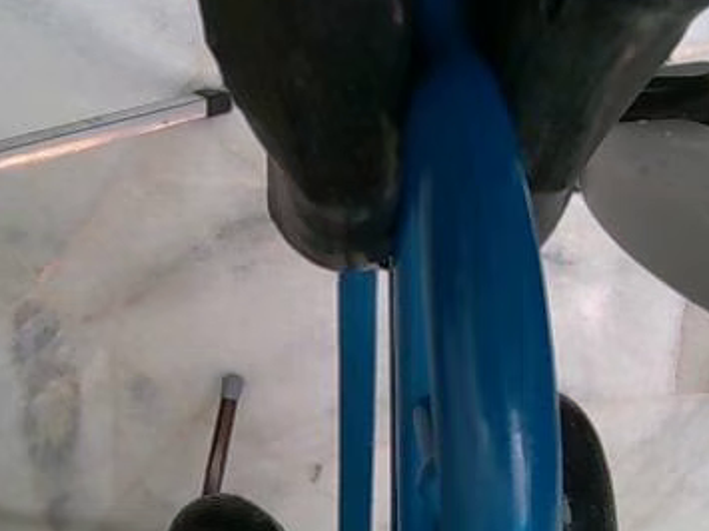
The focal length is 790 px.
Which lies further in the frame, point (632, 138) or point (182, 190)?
point (182, 190)

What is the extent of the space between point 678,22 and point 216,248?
2.671 feet

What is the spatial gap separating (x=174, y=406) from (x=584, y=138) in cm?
92.9

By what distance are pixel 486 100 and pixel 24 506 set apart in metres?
1.099

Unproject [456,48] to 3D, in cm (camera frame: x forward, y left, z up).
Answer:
(6.6, -0.8, 1.8)

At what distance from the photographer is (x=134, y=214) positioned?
84.2 centimetres

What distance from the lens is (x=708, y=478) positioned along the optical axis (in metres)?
1.019

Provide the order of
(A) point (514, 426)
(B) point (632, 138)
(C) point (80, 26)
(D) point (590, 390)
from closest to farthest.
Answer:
(A) point (514, 426) → (B) point (632, 138) → (C) point (80, 26) → (D) point (590, 390)

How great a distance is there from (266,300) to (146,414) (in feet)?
0.726

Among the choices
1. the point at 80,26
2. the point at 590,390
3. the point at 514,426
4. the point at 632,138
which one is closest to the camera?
the point at 514,426

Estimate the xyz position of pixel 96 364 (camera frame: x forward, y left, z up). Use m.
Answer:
(0.920, 0.305, -0.118)

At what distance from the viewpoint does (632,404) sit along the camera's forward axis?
0.961 meters

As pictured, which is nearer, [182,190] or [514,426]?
[514,426]

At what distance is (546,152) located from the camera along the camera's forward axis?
0.070m

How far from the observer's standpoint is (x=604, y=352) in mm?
926

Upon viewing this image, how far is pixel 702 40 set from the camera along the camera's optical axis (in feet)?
2.534

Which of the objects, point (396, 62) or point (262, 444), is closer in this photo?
point (396, 62)

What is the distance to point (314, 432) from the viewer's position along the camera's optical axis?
972 mm

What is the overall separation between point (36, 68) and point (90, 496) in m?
0.548

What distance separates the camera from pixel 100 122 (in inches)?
27.27

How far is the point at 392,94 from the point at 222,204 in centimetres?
78.8

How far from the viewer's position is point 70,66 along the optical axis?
0.775 meters

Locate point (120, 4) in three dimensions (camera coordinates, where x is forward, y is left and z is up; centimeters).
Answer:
(75.0, 21.9, 24.3)
